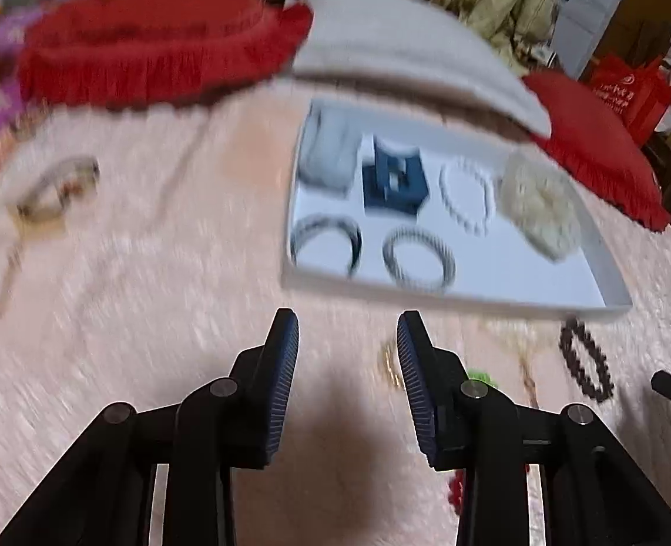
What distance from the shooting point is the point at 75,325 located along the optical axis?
176 mm

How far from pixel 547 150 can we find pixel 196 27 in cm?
50.2

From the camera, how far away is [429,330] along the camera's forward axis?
0.789 feet

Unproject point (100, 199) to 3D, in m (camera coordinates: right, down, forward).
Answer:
(-0.181, -0.051, 0.231)

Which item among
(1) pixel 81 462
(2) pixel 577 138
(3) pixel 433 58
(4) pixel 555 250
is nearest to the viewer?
(1) pixel 81 462

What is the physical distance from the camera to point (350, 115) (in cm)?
34.0

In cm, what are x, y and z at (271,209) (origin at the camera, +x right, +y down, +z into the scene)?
(-4.9, -4.7, 26.9)

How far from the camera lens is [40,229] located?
0.661 feet

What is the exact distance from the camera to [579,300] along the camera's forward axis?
0.977 feet

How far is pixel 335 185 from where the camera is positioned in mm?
283

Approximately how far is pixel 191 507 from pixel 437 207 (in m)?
0.310

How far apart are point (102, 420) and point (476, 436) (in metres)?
0.082

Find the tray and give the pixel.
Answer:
(527, 298)

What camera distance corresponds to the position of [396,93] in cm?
45.4

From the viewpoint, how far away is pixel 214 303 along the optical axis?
0.701 ft

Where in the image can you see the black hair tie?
(327, 243)

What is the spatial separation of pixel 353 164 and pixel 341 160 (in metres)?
0.012

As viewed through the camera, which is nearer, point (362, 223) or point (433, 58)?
point (362, 223)

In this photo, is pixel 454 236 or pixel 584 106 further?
pixel 584 106
